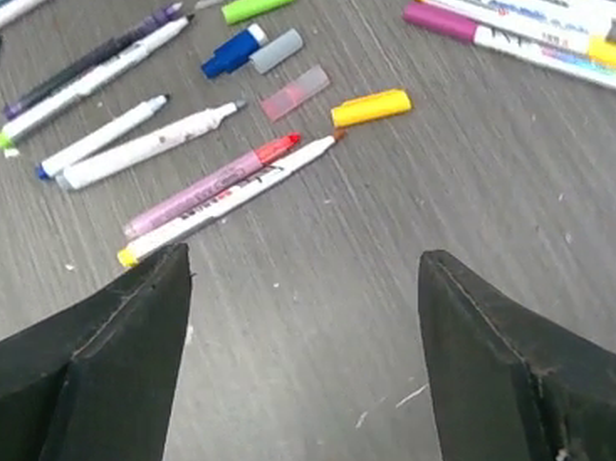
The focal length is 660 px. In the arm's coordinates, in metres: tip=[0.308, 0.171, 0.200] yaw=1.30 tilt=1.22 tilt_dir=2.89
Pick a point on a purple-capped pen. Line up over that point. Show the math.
Purple-capped pen: at (170, 12)
Where the gripper would land: (330, 348)
Gap right in the image: about -0.092 m
Gap up in the image: about 0.193 m
Image right, in the arm's axes = (cos(yaw), sin(yaw)) = (cos(1.30), sin(1.30)) = (0.267, 0.964)
Image up, in the arm's axes = (-sin(yaw), cos(yaw)) = (-0.964, 0.267)
Move = gap right * image right + gap up * image up = -0.092 * (0.267, 0.964) + 0.193 * (-0.964, 0.267) = (-0.211, -0.037) m
Target = tip + move = (0.308, 0.171) + (-0.211, -0.037) = (0.097, 0.134) m
Length of the move = sqrt((-0.211)^2 + (-0.037)^2) = 0.214 m
Lined up already (within 0.02 m)? 0.214 >= 0.02, so no
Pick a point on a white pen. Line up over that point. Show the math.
White pen: at (121, 158)
Where the gripper would land: (330, 348)
Gap right in the image: about -0.112 m
Gap up in the image: about 0.102 m
Image right, in the arm's axes = (cos(yaw), sin(yaw)) = (cos(1.30), sin(1.30)) = (0.267, 0.964)
Image up, in the arm's axes = (-sin(yaw), cos(yaw)) = (-0.964, 0.267)
Move = gap right * image right + gap up * image up = -0.112 * (0.267, 0.964) + 0.102 * (-0.964, 0.267) = (-0.128, -0.081) m
Target = tip + move = (0.308, 0.171) + (-0.128, -0.081) = (0.180, 0.090) m
Length of the move = sqrt((-0.128)^2 + (-0.081)^2) = 0.151 m
Lined up already (within 0.02 m)? 0.151 >= 0.02, so no
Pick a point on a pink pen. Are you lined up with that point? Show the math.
Pink pen: at (237, 171)
Where the gripper would land: (330, 348)
Gap right in the image: about -0.048 m
Gap up in the image: about 0.091 m
Image right, in the arm's axes = (cos(yaw), sin(yaw)) = (cos(1.30), sin(1.30)) = (0.267, 0.964)
Image up, in the arm's axes = (-sin(yaw), cos(yaw)) = (-0.964, 0.267)
Move = gap right * image right + gap up * image up = -0.048 * (0.267, 0.964) + 0.091 * (-0.964, 0.267) = (-0.101, -0.022) m
Target = tip + move = (0.308, 0.171) + (-0.101, -0.022) = (0.207, 0.149) m
Length of the move = sqrt((-0.101)^2 + (-0.022)^2) = 0.103 m
Lined up (within 0.02 m)? 0.103 >= 0.02, so no
